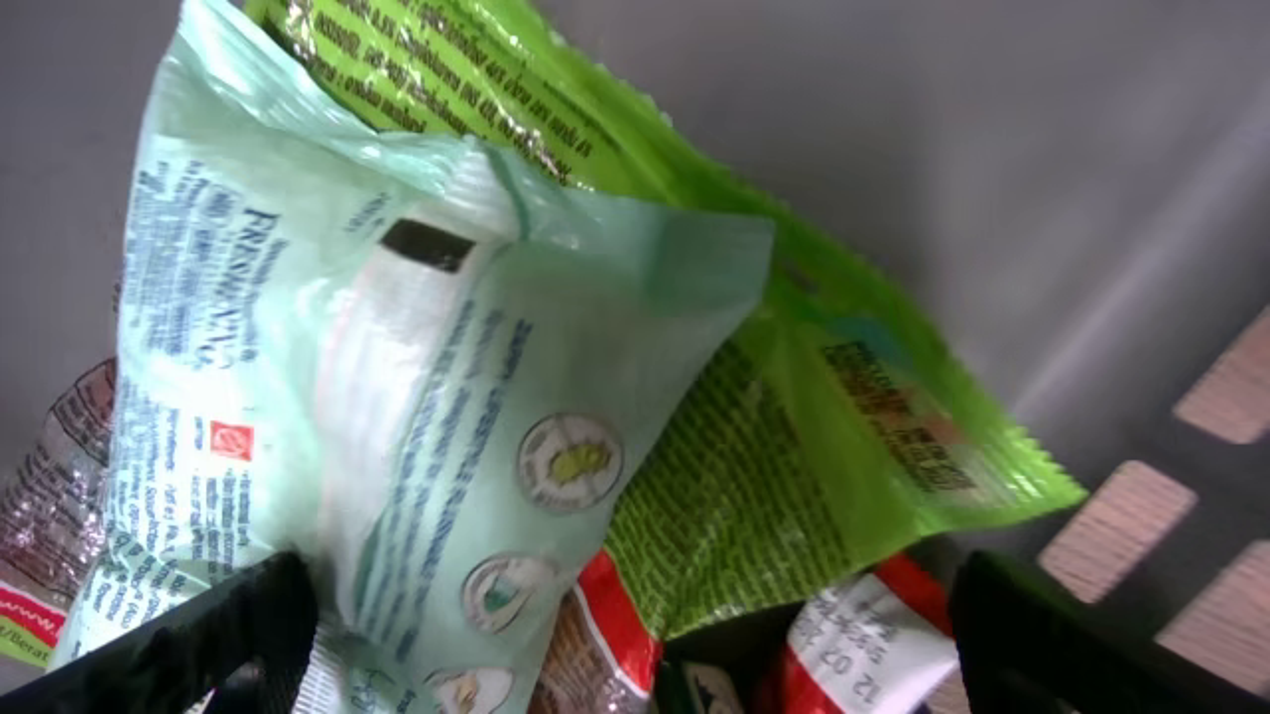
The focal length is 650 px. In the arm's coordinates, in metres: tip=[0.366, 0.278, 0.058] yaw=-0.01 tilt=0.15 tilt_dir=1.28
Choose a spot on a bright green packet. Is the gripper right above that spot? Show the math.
Bright green packet: at (866, 395)
Where the gripper would land: (627, 542)
Gap right in the image ≈ 0.041 m
Gap up in the image ≈ 0.022 m
Image right, in the arm's axes = (cos(yaw), sin(yaw)) = (cos(-0.01), sin(-0.01)) = (1.000, -0.010)
Image up, in the arm's axes = (-sin(yaw), cos(yaw)) = (0.010, 1.000)
Move = gap right × image right + gap up × image up = 0.041 × (1.000, -0.010) + 0.022 × (0.010, 1.000) = (0.041, 0.022) m
Target = tip + move = (0.366, 0.278) + (0.041, 0.022) = (0.407, 0.300) m
Length of the move = √(0.041² + 0.022²) = 0.047 m
Lined up (within 0.02 m)? 0.047 ≥ 0.02, so no
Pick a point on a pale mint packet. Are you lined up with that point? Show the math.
Pale mint packet: at (425, 328)
Where the gripper would land: (627, 542)
Gap right in the image ≈ -0.026 m
Gap up in the image ≈ 0.040 m
Image right, in the arm's axes = (cos(yaw), sin(yaw)) = (cos(-0.01), sin(-0.01)) = (1.000, -0.010)
Image up, in the arm's axes = (-sin(yaw), cos(yaw)) = (0.010, 1.000)
Move = gap right × image right + gap up × image up = -0.026 × (1.000, -0.010) + 0.040 × (0.010, 1.000) = (-0.026, 0.040) m
Target = tip + move = (0.366, 0.278) + (-0.026, 0.040) = (0.340, 0.318) m
Length of the move = √((-0.026)² + 0.040²) = 0.048 m
Lined up (within 0.02 m)? 0.048 ≥ 0.02, so no
